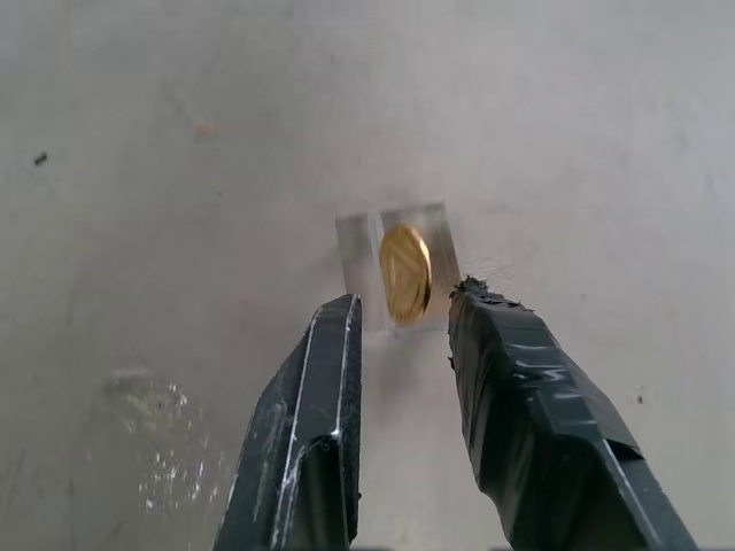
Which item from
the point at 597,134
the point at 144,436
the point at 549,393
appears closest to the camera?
the point at 549,393

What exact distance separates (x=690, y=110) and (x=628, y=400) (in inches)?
4.21

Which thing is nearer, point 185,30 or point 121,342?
point 121,342

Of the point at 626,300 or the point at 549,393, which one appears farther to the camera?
the point at 626,300

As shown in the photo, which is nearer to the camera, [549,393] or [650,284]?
[549,393]

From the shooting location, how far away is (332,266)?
133 mm

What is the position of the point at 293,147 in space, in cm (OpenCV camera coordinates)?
(-2.0, -4.0, 14.6)

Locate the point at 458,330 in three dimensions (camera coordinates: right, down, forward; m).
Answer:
(0.022, 0.013, 0.094)

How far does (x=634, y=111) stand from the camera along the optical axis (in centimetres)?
15.5

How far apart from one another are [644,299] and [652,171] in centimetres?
4.6

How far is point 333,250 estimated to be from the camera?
0.134m

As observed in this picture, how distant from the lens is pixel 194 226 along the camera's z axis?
13.7 cm

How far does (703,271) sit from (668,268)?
11 millimetres

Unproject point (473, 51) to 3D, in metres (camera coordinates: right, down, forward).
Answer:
(0.043, -0.079, 0.161)

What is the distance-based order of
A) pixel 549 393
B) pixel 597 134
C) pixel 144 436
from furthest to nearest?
1. pixel 597 134
2. pixel 144 436
3. pixel 549 393

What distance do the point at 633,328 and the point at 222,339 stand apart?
0.391 ft

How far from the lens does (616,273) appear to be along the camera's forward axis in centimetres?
13.5

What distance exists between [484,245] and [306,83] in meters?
0.082

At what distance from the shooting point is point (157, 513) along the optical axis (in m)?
0.112

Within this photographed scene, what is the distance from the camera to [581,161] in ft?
0.485

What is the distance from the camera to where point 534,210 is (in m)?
0.141

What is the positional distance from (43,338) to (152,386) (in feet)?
0.116

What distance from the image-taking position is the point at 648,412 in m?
0.122
